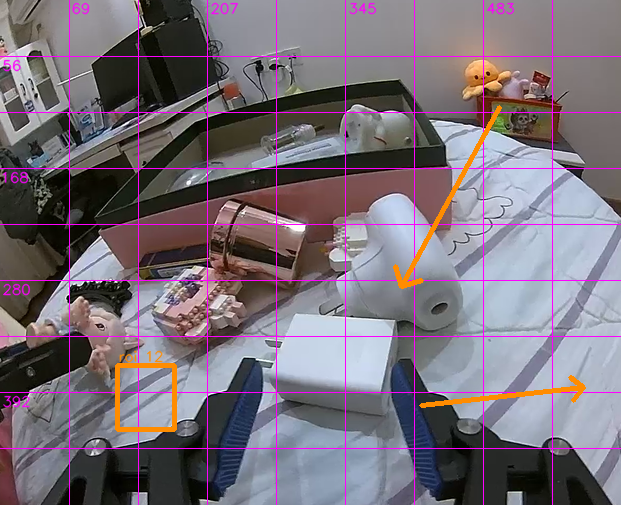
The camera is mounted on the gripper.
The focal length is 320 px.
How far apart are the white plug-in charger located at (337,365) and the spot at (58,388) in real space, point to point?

209 mm

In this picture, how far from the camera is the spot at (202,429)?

73 mm

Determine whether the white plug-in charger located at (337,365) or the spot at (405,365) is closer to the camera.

the spot at (405,365)

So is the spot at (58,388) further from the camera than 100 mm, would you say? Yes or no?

yes

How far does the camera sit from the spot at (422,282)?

126 mm

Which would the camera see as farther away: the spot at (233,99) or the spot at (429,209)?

the spot at (233,99)

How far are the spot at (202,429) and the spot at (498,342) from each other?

131 mm

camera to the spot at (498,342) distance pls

130 mm

